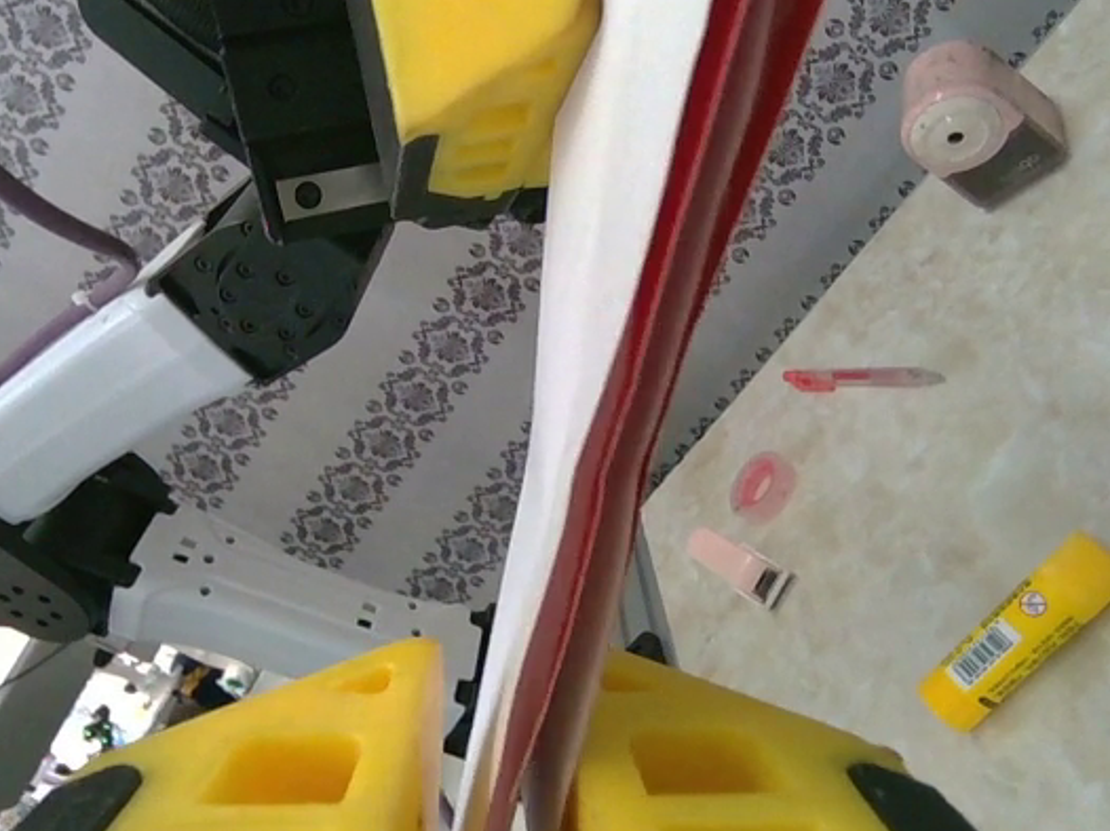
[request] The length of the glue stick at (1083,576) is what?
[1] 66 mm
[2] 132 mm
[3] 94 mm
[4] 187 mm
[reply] [3]
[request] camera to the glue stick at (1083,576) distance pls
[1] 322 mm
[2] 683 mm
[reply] [1]
